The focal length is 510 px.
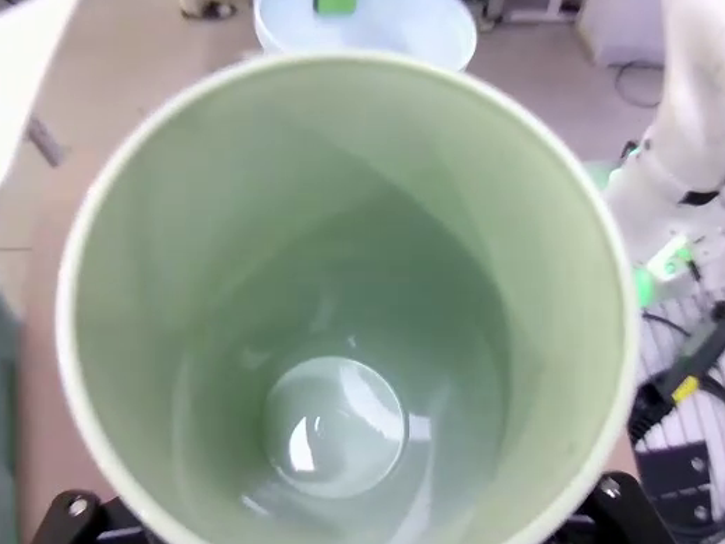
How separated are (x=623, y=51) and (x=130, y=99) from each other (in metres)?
2.14

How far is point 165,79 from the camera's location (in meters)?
2.01

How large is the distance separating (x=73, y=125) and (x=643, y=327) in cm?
222.0

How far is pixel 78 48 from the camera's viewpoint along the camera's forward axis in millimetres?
2193

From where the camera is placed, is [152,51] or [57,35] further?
[152,51]

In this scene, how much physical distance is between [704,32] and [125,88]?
2222mm

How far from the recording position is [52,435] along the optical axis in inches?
16.73

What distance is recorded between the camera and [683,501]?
0.48 meters

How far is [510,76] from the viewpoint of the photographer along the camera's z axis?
188.4cm

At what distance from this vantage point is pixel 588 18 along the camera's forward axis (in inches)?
73.92

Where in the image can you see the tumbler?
[347,330]

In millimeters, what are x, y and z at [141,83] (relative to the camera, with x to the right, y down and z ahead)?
(-985, -835, 2005)

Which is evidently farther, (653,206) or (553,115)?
(553,115)

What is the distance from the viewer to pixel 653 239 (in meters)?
0.57

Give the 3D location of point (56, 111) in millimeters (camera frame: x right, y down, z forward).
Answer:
(-1418, -739, 1970)

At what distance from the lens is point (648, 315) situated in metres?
0.60

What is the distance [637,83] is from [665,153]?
69.09 inches
